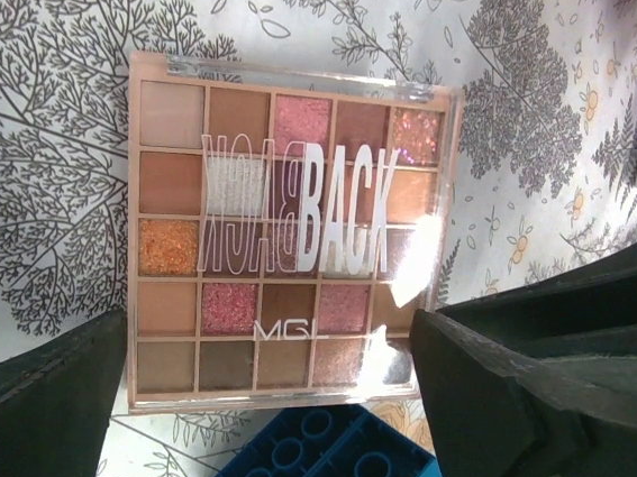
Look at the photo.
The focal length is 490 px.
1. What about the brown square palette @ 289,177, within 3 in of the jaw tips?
yes
